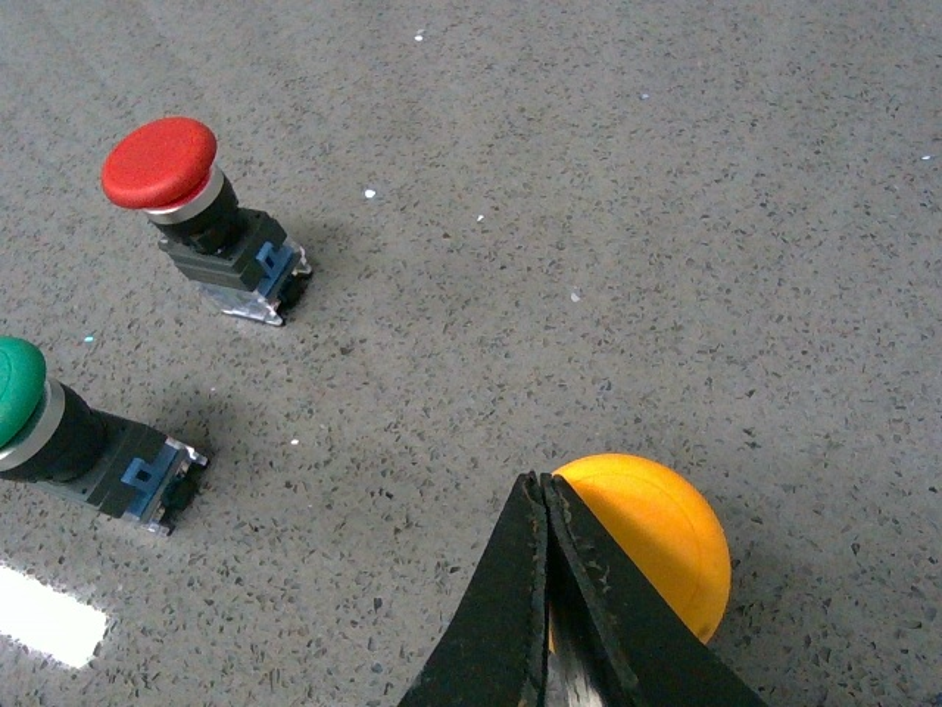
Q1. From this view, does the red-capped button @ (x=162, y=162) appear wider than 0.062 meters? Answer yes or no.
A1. No.

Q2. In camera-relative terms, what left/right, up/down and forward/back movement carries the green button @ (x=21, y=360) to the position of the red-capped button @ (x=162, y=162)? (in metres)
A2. Right by 0.020 meters; up by 0.062 meters; forward by 0.032 meters.

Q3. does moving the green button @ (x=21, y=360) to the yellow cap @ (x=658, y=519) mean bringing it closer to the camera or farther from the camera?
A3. Closer.

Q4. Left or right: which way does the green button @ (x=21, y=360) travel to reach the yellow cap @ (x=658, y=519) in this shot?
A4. Right.

